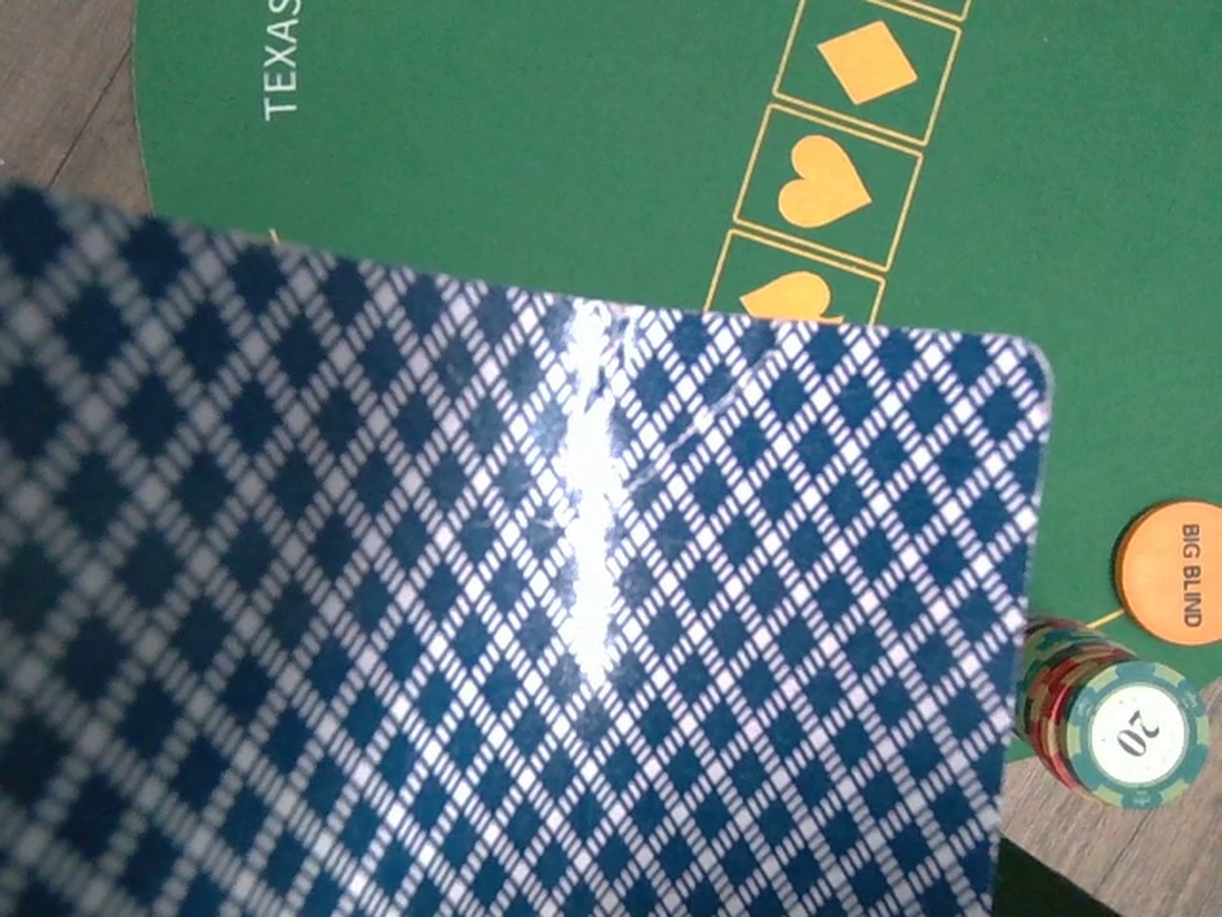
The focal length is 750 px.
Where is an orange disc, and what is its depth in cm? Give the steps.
Pixel: (1169, 558)
Edge pixels: (1167, 503), (1167, 640)
Size in pixels = 640 − 503 = 137 px
True size ≈ 4.6 cm
Depth = focal length × true size / size in pixels = 750 × 4.6 / 137 = 25.2 cm
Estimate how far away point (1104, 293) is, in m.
0.254
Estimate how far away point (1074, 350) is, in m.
0.253
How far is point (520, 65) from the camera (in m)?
0.248
